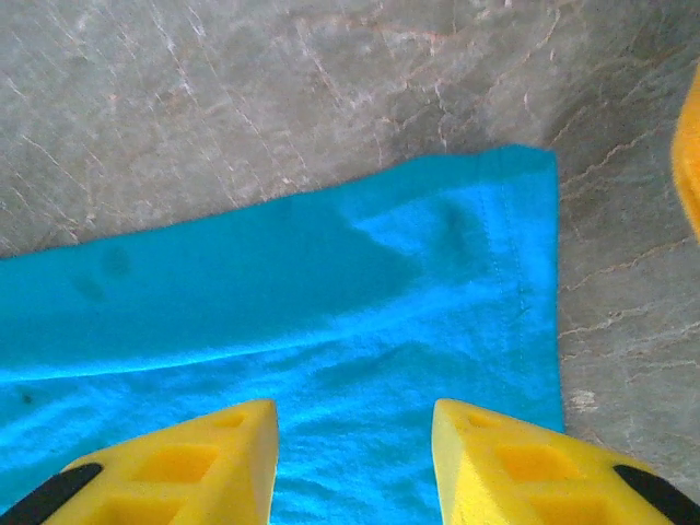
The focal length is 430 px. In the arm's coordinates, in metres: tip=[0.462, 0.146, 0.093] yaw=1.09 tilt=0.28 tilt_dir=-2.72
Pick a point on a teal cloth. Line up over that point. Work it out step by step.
Teal cloth: pixel (361, 301)
Where the gripper would land: (396, 306)
Gap right in the picture ≈ -0.012 m
Gap up in the picture ≈ 0.002 m
Picture right, in the arm's axes = (cos(yaw), sin(yaw)) = (cos(1.09), sin(1.09)) = (0.462, 0.887)
Picture up, in the arm's axes = (-sin(yaw), cos(yaw)) = (-0.887, 0.462)
Move = gap right × picture right + gap up × picture up = -0.012 × (0.462, 0.887) + 0.002 × (-0.887, 0.462) = (-0.007, -0.010) m
Target = tip + move = (0.462, 0.146) + (-0.007, -0.010) = (0.455, 0.136) m
Length of the move = √((-0.007)² + (-0.010)²) = 0.012 m
Lined up before the move (within 0.02 m)? 0.012 < 0.02, so yes
